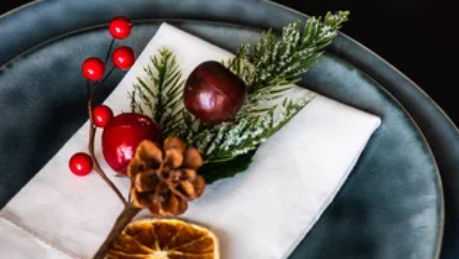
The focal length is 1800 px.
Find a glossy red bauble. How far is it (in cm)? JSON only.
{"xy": [214, 92], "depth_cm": 86.9}
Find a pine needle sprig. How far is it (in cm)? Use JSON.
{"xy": [260, 100], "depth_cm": 90.8}
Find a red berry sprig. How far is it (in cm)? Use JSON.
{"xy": [103, 110], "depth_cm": 88.0}
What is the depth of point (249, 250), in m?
0.845
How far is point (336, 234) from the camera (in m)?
0.864
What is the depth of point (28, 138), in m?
0.902
